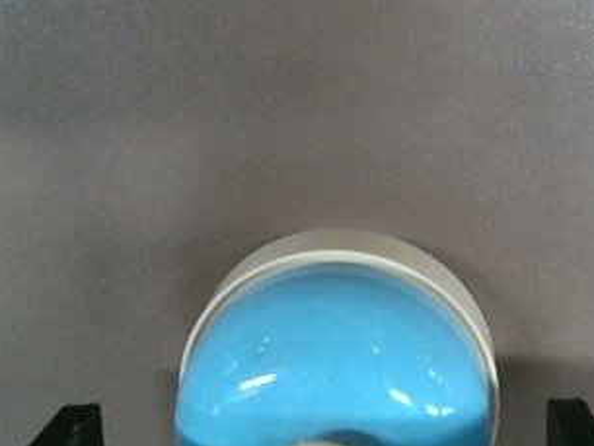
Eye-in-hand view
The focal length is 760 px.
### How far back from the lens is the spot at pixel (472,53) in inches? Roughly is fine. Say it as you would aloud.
Five inches

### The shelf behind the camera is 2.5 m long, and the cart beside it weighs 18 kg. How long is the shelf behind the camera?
The shelf behind the camera is 2.5 m long.

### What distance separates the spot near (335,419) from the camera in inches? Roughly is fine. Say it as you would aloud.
Five inches

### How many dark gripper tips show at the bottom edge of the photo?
Two

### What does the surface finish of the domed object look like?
Smooth and glossy

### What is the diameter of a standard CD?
12 centimetres

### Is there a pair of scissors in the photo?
No, there are no scissors in view.

